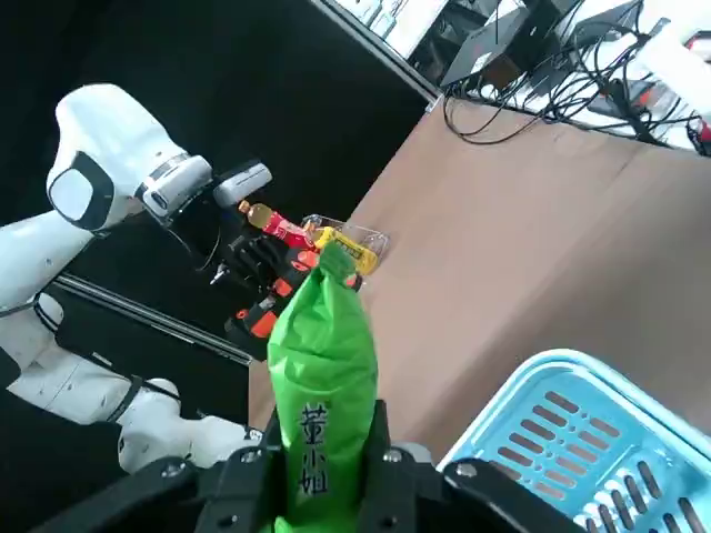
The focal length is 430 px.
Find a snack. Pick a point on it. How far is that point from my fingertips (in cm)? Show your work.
Where the fingertips would meet: pixel (333, 419), depth ~ 15.6 cm
Snack: pixel (321, 366), depth ~ 12.0 cm
Ahead = object depth - fingertip depth = 12.0 - 15.6 = -3.6 cm
Right of the fingertips ~ -0.1 cm
Down from the fingertips ~ -2.7 cm
Total distance = sqrt(ahead**2 + right**2 + down**2) = sqrt((-3.6)**2 + (-0.1)**2 + (-2.7)**2) = 4.5 cm
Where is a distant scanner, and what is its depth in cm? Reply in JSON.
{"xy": [264, 314], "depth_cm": 40.9}
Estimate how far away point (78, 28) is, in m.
1.110
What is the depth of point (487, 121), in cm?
106.9
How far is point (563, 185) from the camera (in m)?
0.757
